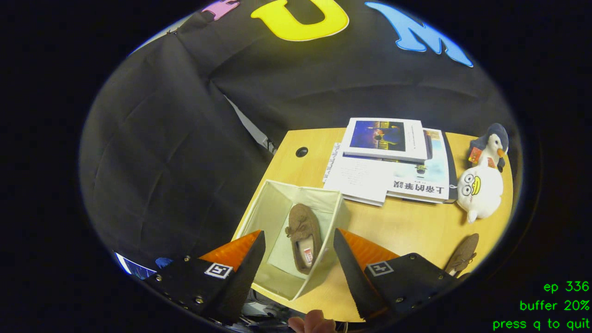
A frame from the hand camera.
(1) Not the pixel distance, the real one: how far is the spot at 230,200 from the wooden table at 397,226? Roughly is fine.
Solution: 37 in or so.
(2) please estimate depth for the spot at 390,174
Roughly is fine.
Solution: About 13 in from the camera.
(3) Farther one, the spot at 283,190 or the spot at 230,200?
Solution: Farther: the spot at 230,200
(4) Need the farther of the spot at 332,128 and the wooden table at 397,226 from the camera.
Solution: The spot at 332,128 lies farther out.
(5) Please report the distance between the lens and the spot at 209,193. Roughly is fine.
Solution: The depth is 31 in.
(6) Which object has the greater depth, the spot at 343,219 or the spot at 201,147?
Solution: My answer is the spot at 201,147.
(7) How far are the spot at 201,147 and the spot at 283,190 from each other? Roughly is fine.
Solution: Approximately 25 in.
